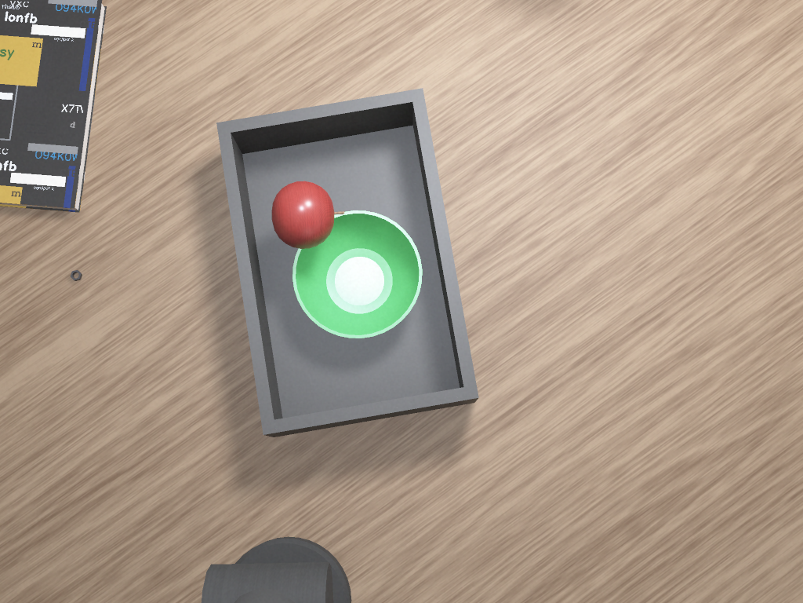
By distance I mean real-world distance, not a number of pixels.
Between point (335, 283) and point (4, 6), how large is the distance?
0.448 metres

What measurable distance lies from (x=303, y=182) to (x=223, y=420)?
0.249 m

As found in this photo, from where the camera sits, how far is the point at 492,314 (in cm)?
109.2

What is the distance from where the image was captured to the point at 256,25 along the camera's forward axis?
44.93 inches

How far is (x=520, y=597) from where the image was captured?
1049 millimetres

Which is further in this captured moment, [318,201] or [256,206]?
[256,206]

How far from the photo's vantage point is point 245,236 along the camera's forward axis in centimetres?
103.0

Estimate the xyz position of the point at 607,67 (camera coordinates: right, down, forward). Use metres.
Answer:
(0.212, -0.241, 1.129)

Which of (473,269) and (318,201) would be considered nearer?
(318,201)

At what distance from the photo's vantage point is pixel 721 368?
1080mm

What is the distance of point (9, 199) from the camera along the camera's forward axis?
109.8 centimetres

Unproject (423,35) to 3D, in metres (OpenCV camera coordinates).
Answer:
(0.022, -0.275, 1.137)

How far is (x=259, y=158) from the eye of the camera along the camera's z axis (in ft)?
3.662

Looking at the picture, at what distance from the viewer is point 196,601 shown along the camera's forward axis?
3.455 ft

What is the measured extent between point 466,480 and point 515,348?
13.9 centimetres

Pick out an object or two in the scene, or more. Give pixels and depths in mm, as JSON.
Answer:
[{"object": "bowl", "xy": [359, 275], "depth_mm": 1092}]

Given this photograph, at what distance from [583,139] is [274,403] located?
41.0 cm
